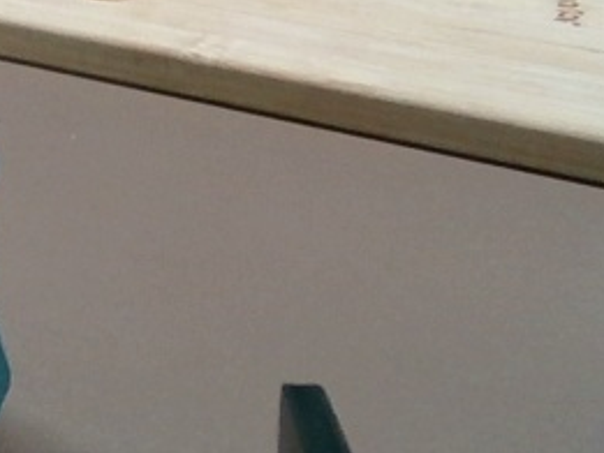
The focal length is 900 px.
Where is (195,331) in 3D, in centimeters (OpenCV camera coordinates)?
(-2.6, 2.6, 22.4)

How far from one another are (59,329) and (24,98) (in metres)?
0.116

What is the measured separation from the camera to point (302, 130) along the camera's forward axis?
305 mm

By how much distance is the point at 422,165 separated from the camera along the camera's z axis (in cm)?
29.6

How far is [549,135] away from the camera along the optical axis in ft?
0.966

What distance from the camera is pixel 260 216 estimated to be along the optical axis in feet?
0.869

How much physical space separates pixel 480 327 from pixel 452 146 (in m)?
0.082

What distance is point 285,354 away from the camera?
0.221 meters

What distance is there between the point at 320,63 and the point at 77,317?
13.4 centimetres

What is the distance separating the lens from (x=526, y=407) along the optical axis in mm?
219

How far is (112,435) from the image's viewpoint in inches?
7.67

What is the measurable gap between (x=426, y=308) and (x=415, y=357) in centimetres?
1.8

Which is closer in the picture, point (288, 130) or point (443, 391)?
point (443, 391)

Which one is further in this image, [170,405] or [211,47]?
[211,47]

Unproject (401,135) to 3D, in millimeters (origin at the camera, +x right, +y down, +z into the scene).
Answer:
(32, -31, 304)

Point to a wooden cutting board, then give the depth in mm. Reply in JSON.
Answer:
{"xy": [440, 19], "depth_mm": 352}

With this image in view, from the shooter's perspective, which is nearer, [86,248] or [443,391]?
[443,391]

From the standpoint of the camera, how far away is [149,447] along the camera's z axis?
0.194 metres
